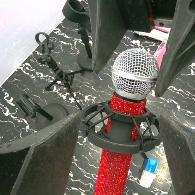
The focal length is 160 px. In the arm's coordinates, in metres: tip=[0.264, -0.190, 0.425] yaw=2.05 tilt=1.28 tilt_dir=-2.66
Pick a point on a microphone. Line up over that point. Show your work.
Microphone: pixel (128, 105)
Spot straight below the gripper: (119, 124)
Error right in the picture ≈ 0.009 m
Error up in the picture ≈ 0.018 m
Picture right, in the arm's axes = (cos(yaw), sin(yaw)) = (cos(2.05), sin(2.05)) = (-0.461, 0.887)
Picture up, in the arm's axes = (-sin(yaw), cos(yaw)) = (-0.887, -0.461)
Move = error right × picture right + error up × picture up = 0.009 × (-0.461, 0.887) + 0.018 × (-0.887, -0.461) = (-0.020, 0.000) m
New position = tip + move = (0.264, -0.190) + (-0.020, 0.000) = (0.244, -0.190) m
Length of the move = √((-0.020)² + 0.000²) = 0.02000 m
Already lined up (within 0.02 m)? 0.02000 ≥ 0.02, so no
